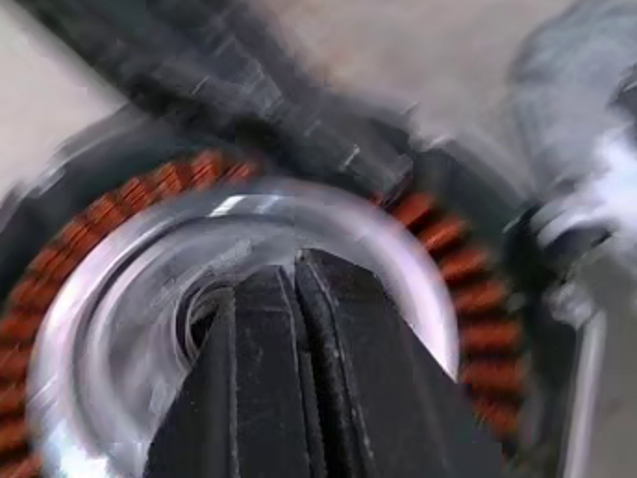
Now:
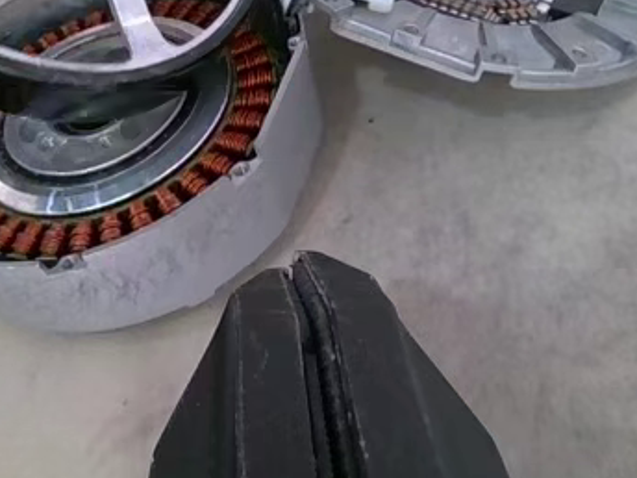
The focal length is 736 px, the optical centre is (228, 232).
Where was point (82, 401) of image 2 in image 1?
out of view
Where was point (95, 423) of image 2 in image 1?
out of view
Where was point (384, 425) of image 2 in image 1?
on the gripper
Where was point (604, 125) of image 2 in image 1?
out of view
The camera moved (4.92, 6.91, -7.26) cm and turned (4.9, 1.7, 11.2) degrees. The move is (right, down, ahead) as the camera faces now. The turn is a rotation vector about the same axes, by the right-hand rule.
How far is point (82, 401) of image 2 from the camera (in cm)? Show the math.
Match in image 1: out of view, so can't triangulate
Estimated depth ≈ 12.2 cm
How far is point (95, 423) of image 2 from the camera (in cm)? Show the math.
Match in image 1: out of view, so can't triangulate
Estimated depth ≈ 11.9 cm
